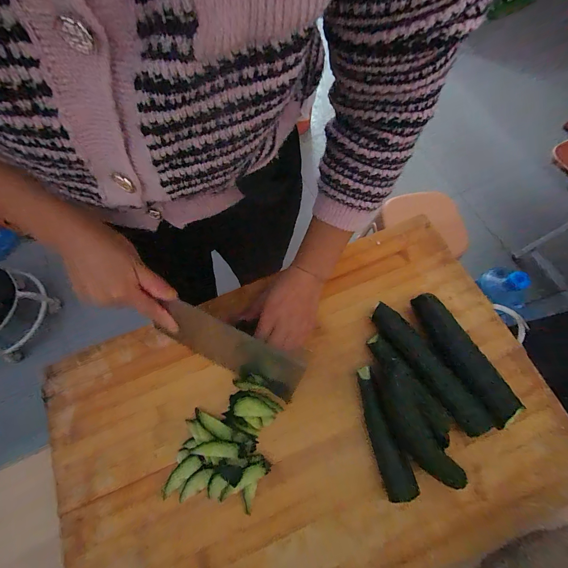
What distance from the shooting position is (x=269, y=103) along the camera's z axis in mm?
179

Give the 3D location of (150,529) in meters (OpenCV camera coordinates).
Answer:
(-0.143, 0.263, 0.316)

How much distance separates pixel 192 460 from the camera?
1.077ft

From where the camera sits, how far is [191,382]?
374 millimetres

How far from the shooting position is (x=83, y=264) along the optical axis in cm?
28.4

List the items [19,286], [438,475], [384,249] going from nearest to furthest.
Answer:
[438,475]
[384,249]
[19,286]

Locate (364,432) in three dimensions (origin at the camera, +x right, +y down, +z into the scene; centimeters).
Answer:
(9.4, 17.3, 34.4)

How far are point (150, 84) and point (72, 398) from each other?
0.381 metres

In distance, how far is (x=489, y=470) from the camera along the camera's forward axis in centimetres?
32.3

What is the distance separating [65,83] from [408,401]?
1.281 ft

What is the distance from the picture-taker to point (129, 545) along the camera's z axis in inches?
12.23

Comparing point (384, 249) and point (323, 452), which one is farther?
point (384, 249)

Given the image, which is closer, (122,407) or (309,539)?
(309,539)

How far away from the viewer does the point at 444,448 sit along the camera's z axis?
315 millimetres

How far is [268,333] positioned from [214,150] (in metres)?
0.199

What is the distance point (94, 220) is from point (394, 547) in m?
0.454

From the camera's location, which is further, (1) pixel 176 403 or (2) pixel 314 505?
(1) pixel 176 403

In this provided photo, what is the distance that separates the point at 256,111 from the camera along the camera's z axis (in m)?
0.181

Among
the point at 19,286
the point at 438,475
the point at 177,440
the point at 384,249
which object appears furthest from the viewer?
the point at 19,286

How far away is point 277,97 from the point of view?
176 millimetres

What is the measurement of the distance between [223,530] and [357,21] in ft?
1.521

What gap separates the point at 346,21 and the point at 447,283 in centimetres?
32.3

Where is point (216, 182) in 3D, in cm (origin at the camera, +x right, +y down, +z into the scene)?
(-5.2, -7.8, 22.6)
